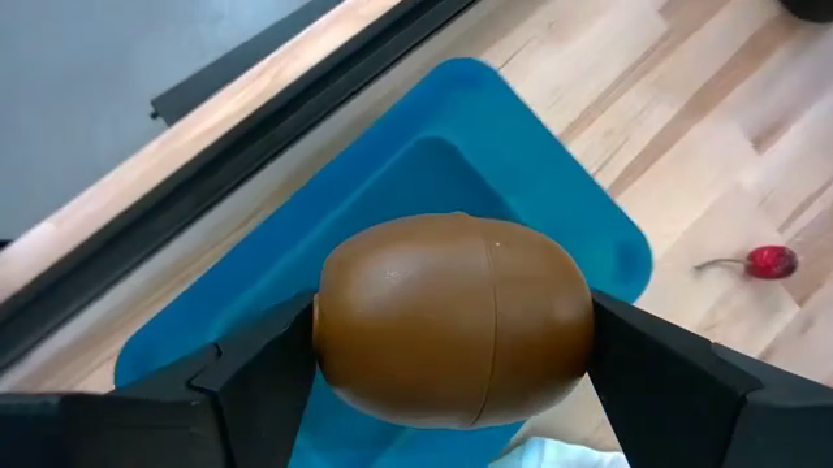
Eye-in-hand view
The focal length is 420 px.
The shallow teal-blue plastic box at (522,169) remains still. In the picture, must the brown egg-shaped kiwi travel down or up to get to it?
Up
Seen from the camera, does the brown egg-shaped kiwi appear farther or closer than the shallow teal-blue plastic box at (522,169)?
Closer
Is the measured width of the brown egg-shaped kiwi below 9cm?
Yes
